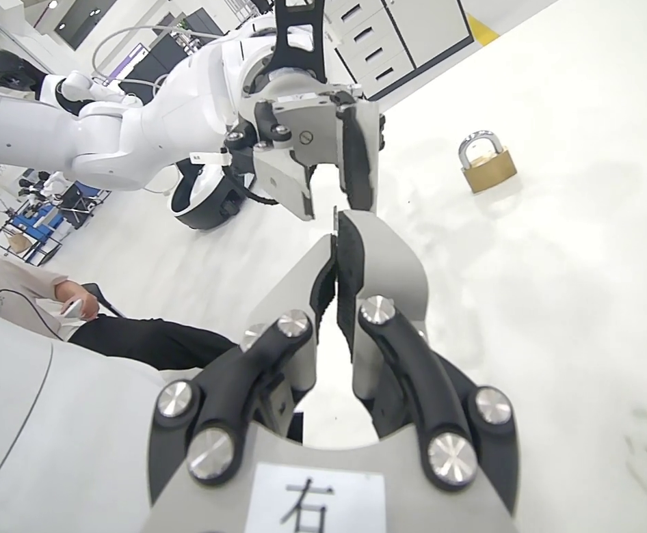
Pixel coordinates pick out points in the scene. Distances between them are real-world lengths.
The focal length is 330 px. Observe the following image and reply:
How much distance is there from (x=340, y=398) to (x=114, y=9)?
23.484ft

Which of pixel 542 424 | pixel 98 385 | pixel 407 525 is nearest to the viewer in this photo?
pixel 407 525

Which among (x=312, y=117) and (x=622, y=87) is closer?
(x=312, y=117)

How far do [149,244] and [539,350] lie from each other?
3458 millimetres

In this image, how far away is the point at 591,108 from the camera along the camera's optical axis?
0.281 meters

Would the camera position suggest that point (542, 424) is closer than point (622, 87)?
Yes

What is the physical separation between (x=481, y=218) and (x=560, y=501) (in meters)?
0.215

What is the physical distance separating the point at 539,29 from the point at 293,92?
40.9 cm

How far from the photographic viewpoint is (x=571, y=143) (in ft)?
0.913

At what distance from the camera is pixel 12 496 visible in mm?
257

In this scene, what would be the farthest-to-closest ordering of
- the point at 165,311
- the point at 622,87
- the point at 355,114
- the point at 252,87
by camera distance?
the point at 165,311 → the point at 622,87 → the point at 252,87 → the point at 355,114

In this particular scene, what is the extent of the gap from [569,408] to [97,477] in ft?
1.282

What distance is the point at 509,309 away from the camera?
24.4cm

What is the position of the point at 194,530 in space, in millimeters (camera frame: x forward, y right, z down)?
(53, -20, 42)

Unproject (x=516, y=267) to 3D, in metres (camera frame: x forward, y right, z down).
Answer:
(0.257, 0.156, 0.000)

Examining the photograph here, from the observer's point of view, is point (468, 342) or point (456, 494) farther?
point (468, 342)

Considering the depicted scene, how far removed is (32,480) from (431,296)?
0.385 meters

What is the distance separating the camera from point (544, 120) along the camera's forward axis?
31.0 cm

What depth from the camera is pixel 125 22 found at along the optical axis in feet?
16.045

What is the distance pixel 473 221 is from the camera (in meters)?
0.304

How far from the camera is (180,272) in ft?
7.851

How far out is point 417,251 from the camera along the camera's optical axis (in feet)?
1.076

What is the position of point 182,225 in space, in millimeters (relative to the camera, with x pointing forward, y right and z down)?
(2909, -1235, -379)
